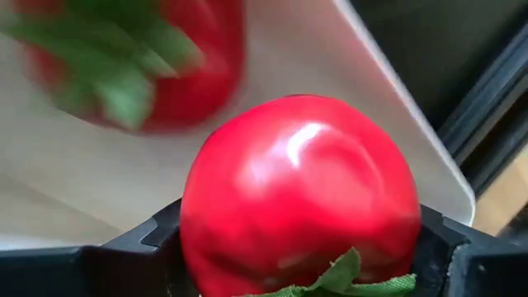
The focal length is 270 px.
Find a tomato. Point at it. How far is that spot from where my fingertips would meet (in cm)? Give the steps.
Where the fingertips would meet: pixel (295, 194), depth ≈ 10.9 cm
Tomato: pixel (299, 193), depth ≈ 6.1 cm
Forward = object depth - fingertip depth = 6.1 - 10.9 = -4.8 cm
Right of the fingertips ≈ -0.4 cm
Down from the fingertips ≈ -0.8 cm
Distance = √(forward² + right² + down²) = √((-4.8)² + (-0.4)² + (-0.8)²) = 4.9 cm
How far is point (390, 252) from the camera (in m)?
0.067
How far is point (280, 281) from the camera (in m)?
0.064
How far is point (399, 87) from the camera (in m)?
0.180
